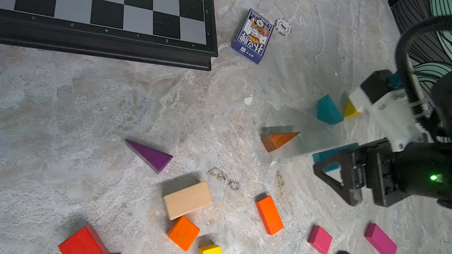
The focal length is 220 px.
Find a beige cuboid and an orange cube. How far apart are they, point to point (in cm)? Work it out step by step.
Beige cuboid: pixel (187, 199), depth ≈ 28.0 cm
Orange cube: pixel (183, 233), depth ≈ 26.8 cm
Offset in the image plane ≈ 3.5 cm
Depth offset = 28.0 - 26.8 = 1.2 cm
Total distance = √(offset in the image plane² + depth offset²) = √(3.5² + 1.2²) = 3.7 cm
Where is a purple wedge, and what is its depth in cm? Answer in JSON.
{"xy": [151, 155], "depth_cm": 27.9}
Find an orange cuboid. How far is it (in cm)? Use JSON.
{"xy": [269, 215], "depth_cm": 33.2}
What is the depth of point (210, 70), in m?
0.376
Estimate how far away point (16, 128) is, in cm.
26.1
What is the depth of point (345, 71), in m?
0.500
